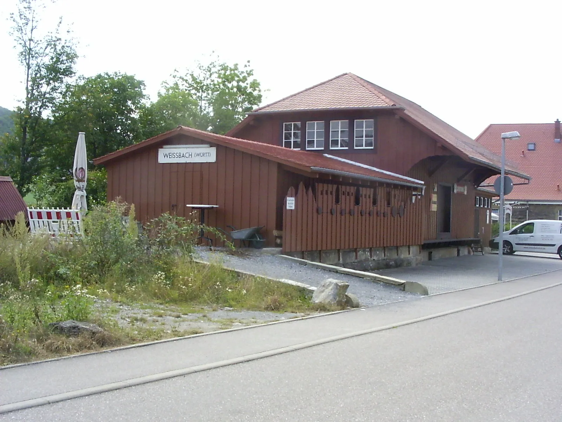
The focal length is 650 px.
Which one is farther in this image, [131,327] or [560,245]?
[560,245]

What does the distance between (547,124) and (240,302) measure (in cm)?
4916

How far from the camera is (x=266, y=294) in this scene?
11898 millimetres

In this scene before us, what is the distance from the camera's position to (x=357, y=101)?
25.6m

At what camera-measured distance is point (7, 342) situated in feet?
23.0

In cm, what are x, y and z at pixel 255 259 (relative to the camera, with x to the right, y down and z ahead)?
(-60, 114, 1537)

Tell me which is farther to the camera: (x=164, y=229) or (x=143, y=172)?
(x=143, y=172)

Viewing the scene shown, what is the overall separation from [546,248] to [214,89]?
37.7 metres

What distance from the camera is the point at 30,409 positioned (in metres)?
5.33

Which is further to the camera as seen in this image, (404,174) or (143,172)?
(404,174)

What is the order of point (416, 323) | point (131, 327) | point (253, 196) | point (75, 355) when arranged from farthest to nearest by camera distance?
point (253, 196) > point (416, 323) > point (131, 327) > point (75, 355)

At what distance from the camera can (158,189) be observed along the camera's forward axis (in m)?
18.7

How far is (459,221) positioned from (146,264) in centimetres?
2140

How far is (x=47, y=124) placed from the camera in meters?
30.1

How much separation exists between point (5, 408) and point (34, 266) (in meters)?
6.96

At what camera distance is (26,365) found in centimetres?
663

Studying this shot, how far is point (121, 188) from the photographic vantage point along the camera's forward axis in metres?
19.3

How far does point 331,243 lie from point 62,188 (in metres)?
17.1

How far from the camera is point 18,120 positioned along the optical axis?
29344 millimetres

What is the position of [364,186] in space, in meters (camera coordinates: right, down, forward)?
(2.57, -0.74, 20.06)

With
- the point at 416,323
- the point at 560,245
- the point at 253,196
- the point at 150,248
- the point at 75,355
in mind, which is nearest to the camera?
the point at 75,355

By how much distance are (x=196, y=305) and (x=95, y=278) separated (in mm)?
2097

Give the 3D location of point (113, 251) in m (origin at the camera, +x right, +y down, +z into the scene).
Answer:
(-3.20, 0.78, 12.44)
